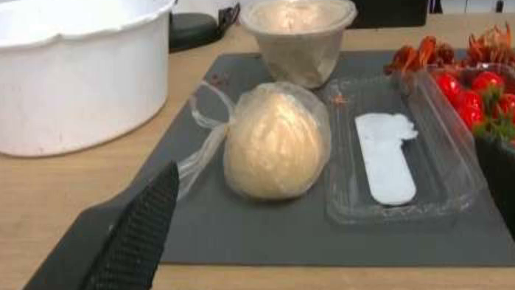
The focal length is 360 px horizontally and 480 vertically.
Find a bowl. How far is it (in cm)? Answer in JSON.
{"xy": [300, 37], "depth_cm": 38.2}
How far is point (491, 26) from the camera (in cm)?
68.8
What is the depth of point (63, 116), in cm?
33.4
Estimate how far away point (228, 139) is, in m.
0.292
